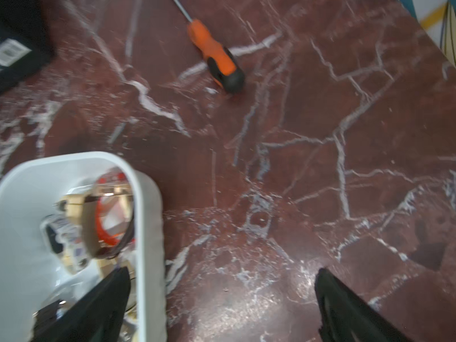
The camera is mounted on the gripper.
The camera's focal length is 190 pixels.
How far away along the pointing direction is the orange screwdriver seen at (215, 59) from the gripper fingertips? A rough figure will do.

17 centimetres in the pointing direction.

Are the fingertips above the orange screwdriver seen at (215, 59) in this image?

No.

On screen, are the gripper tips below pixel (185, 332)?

No.

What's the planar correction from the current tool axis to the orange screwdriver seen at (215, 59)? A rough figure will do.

About 0 centimetres left and 9 centimetres up.

